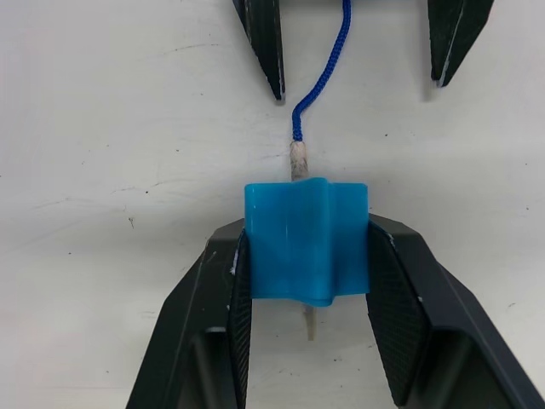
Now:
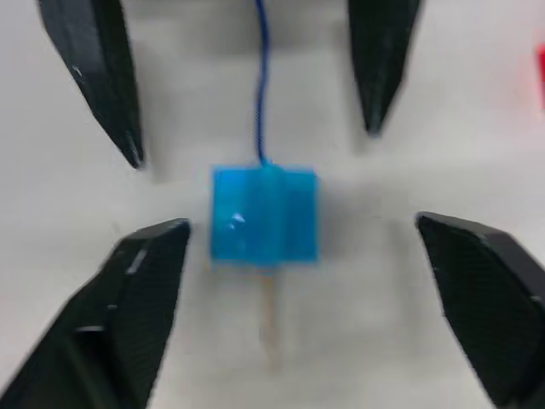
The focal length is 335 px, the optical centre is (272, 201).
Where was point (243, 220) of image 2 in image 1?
moved
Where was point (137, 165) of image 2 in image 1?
moved
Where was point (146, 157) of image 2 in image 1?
moved
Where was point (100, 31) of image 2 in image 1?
moved
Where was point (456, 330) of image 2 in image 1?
on the gripper
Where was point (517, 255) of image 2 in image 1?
on the gripper
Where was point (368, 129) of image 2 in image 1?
moved
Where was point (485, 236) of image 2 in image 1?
on the gripper
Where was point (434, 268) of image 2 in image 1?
on the gripper
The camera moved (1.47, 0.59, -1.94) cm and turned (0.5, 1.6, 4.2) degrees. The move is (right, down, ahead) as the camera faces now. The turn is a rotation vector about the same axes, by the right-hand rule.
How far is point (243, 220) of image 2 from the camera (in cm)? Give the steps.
Same point in image 1: it moved, so can't triangulate
Depth by eye ≈ 10.1 cm
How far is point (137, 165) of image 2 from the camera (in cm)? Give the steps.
Same point in image 1: it moved, so can't triangulate
Depth by eye ≈ 10.0 cm
